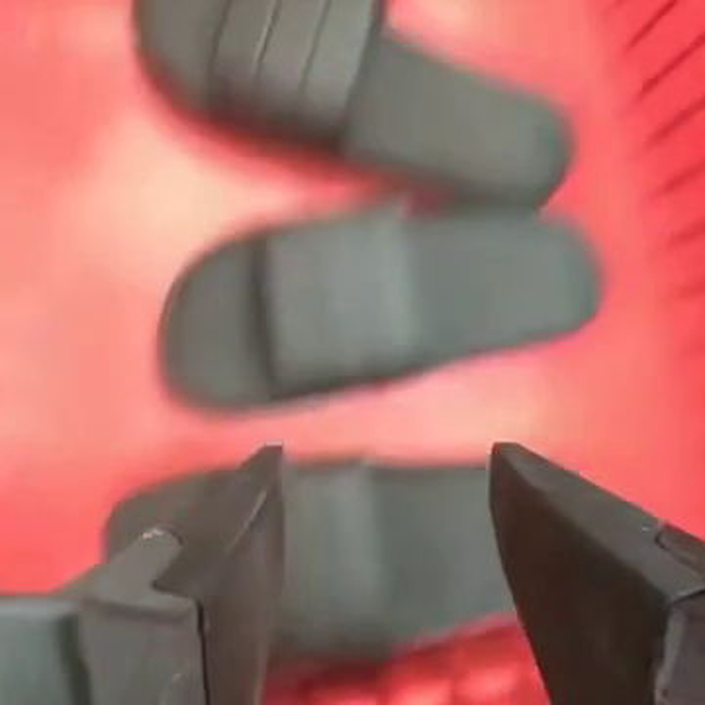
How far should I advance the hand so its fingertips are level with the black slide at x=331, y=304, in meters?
That'd be 0.180 m.
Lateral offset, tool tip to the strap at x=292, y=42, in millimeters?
30 mm left, roughly.
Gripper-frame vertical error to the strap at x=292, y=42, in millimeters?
Shift 90 mm up.
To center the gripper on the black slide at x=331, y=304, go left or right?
Left, as far as I can tell.
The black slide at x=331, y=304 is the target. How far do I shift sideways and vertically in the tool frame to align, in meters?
Shift 0.011 m left and 0.023 m down.
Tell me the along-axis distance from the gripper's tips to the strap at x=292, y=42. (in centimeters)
24.1 cm ahead.
